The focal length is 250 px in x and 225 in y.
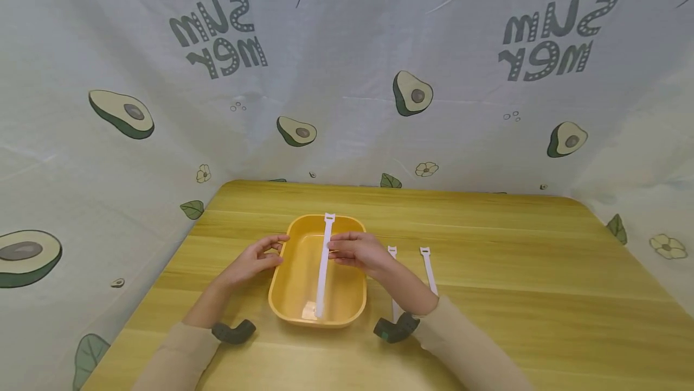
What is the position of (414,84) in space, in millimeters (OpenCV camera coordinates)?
(157, -245, 506)

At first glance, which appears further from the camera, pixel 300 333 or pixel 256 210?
pixel 256 210

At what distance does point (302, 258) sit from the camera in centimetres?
54.3

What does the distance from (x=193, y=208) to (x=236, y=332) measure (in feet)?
1.157

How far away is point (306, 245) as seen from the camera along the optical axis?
565 mm

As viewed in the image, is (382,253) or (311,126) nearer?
(382,253)

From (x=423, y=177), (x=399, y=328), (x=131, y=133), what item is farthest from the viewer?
(x=423, y=177)

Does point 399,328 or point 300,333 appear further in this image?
point 300,333

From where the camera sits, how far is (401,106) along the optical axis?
53.5cm

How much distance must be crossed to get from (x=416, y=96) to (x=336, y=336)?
526mm

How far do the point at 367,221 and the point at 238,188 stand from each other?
0.374 metres

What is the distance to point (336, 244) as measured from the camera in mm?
440

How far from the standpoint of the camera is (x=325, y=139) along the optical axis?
24.80 inches

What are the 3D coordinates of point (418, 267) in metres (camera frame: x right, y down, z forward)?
(0.171, 0.167, 0.528)

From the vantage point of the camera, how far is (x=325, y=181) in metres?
0.729

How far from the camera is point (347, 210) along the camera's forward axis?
25.24 inches

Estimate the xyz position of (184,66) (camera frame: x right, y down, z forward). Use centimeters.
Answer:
(-27.3, -25.6, 45.4)

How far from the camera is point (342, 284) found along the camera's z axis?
0.497 meters

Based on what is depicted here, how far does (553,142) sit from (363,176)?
44.2 centimetres

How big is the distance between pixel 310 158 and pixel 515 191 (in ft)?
1.838

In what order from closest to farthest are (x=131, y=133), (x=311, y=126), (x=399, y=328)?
(x=399, y=328) → (x=131, y=133) → (x=311, y=126)

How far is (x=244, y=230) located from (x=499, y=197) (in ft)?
2.161

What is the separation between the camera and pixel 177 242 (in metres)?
0.571
